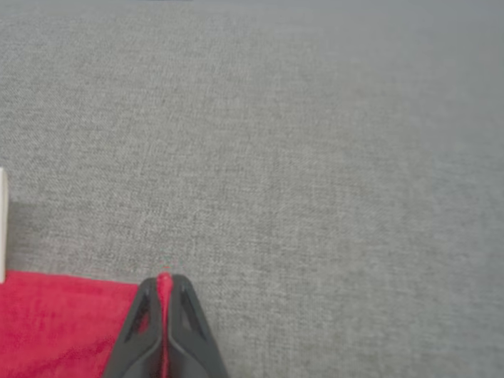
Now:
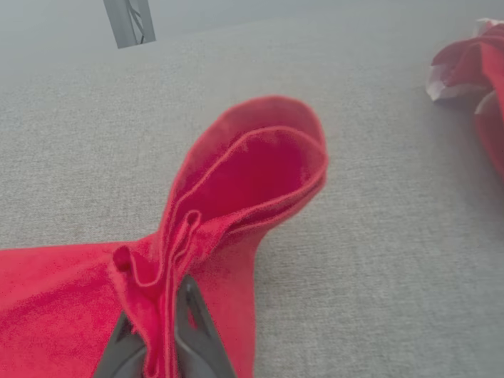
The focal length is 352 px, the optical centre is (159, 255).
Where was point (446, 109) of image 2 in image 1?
out of view
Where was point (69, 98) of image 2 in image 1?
out of view
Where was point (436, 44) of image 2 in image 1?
out of view
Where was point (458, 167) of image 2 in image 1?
out of view
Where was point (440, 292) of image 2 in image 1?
out of view
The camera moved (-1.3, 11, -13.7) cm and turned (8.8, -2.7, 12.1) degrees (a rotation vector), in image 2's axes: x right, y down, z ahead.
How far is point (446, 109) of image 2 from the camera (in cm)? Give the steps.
In image 1: out of view, so can't triangulate
Depth ≈ 19.9 cm
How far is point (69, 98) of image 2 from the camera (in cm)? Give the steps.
In image 1: out of view, so can't triangulate
Depth ≈ 29.6 cm
